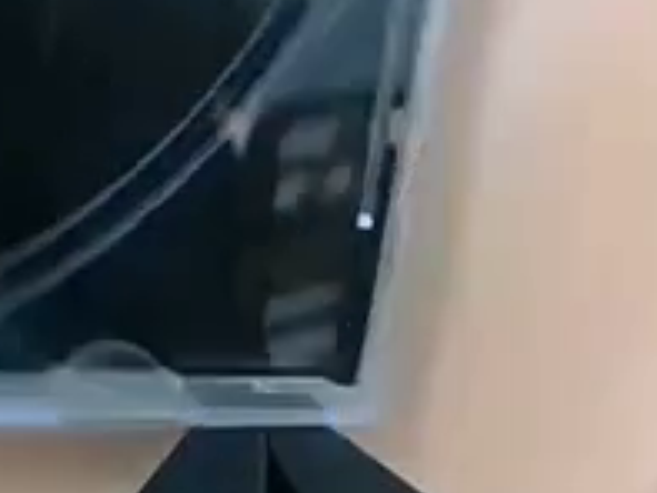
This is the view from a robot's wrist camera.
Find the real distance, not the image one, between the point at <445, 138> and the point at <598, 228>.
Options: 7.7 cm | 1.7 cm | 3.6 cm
1.7 cm
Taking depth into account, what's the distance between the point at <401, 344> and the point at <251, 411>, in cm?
1.4 cm.
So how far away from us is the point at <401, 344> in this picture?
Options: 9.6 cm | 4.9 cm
9.6 cm
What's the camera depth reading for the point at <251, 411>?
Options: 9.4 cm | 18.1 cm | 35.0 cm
9.4 cm
